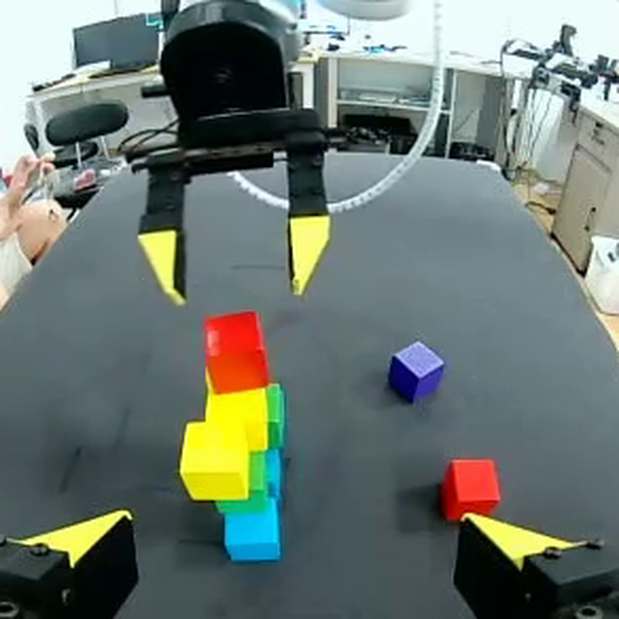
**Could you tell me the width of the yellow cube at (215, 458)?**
To fit around the yellow cube at (215, 458), the fingers should spread 34 mm.

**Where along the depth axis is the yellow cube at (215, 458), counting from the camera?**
The camera's distance to the yellow cube at (215, 458) comes out to 213 mm.

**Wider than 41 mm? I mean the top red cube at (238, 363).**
No

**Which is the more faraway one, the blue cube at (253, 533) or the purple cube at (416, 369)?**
Of the pair the blue cube at (253, 533) and the purple cube at (416, 369), the one farther out is the purple cube.

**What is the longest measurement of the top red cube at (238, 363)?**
The actual length of the top red cube at (238, 363) is close to 41 mm.

